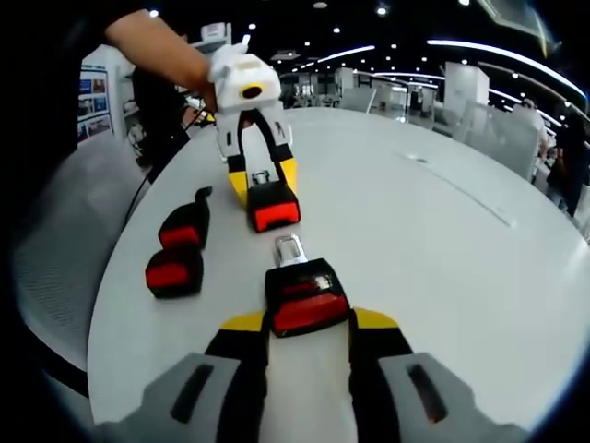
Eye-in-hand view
[request] farther from camera: the point at 203,287 or the point at 310,307?
[reply] the point at 203,287
[request] Please compute the straight-line distance between the point at 365,69 and the point at 423,245. (in centimeters)
[reply] 669.6 centimetres
[request] The point at 219,306 is less than 24 centimetres from camera, true? (yes/no)
[reply] yes
[request] What distance separates the point at 423,245 from the camera (centimeters)?
[reply] 17.2 centimetres
[request] Of the point at 289,347 and the point at 365,69, which is a longer way from the camera?
[reply] the point at 365,69
[request] In this image, is the point at 429,318 over 6 centimetres away from the camera? (yes/no)
[reply] yes
